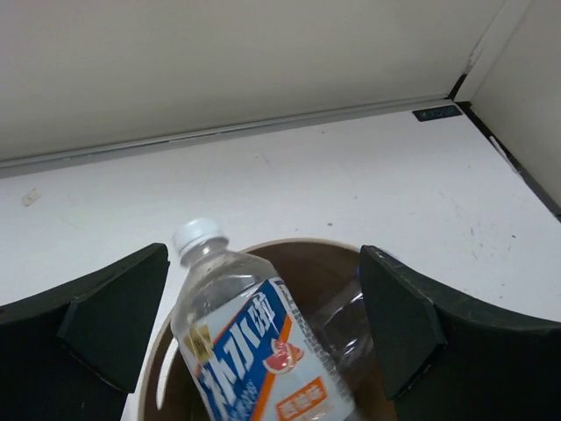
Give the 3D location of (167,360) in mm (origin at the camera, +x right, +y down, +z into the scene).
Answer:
(-66, 92, 214)

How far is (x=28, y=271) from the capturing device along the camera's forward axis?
466 millimetres

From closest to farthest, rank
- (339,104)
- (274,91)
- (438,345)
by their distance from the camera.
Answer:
(438,345), (274,91), (339,104)

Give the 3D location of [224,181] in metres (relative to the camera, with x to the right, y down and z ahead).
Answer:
(-0.082, -0.053, 0.576)

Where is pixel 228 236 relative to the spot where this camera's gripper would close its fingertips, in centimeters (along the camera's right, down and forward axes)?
(-6.3, 1.7, 37.0)

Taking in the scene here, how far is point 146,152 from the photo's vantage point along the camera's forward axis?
1.972 ft

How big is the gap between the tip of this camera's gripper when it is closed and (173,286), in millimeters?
356

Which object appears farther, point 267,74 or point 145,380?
point 267,74

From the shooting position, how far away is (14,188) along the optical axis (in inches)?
21.25

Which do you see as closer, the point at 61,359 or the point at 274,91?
the point at 61,359

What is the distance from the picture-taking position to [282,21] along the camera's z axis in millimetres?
528

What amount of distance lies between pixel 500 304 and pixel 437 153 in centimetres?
29.4

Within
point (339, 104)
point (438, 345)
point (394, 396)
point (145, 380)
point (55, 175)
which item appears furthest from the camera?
point (339, 104)

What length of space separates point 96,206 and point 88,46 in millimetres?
230

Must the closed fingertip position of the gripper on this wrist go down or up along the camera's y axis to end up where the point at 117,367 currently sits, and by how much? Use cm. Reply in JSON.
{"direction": "down", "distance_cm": 3.0}

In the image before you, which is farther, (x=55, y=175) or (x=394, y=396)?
(x=55, y=175)

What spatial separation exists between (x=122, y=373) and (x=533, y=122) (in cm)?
83.4

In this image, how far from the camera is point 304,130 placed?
2.165 ft

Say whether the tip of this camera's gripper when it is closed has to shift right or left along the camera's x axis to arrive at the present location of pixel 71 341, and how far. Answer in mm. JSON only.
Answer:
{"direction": "left", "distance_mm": 42}

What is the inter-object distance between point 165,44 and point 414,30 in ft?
1.417

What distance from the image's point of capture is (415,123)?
69.6 cm

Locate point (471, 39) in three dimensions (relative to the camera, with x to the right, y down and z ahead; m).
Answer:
(0.384, -0.340, 0.663)

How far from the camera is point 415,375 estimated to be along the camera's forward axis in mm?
89

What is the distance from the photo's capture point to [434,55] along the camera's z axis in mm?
670

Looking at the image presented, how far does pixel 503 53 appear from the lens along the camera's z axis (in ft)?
2.289

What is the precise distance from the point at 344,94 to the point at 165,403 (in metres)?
0.632

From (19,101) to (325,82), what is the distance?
19.93 inches
